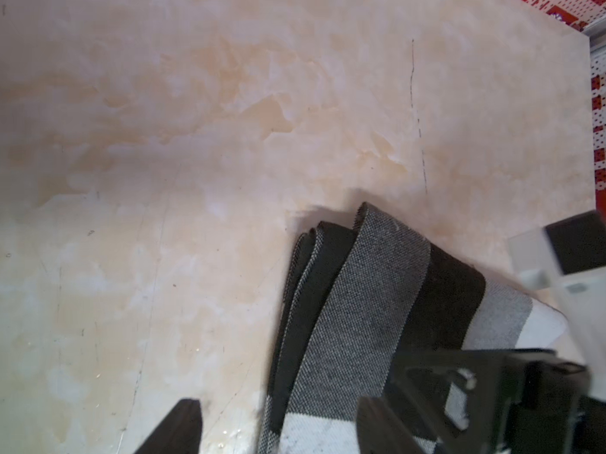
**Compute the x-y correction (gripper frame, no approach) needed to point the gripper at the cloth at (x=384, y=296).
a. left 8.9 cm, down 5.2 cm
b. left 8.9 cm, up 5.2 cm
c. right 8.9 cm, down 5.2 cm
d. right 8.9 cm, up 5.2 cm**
c

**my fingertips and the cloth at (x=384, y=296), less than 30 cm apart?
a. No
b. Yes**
b

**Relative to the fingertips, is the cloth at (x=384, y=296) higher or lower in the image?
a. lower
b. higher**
b

